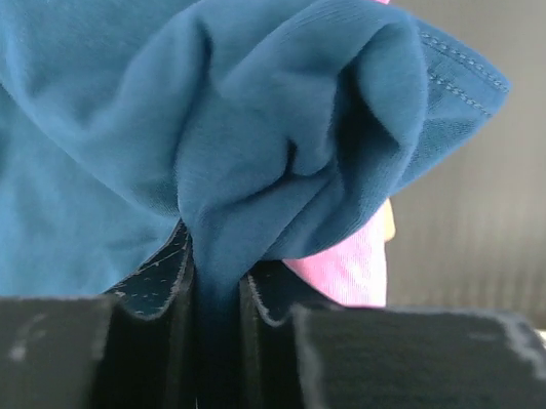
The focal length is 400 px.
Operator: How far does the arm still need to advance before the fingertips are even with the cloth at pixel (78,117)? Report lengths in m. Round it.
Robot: 0.02 meters
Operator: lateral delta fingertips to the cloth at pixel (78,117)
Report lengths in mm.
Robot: left 47 millimeters
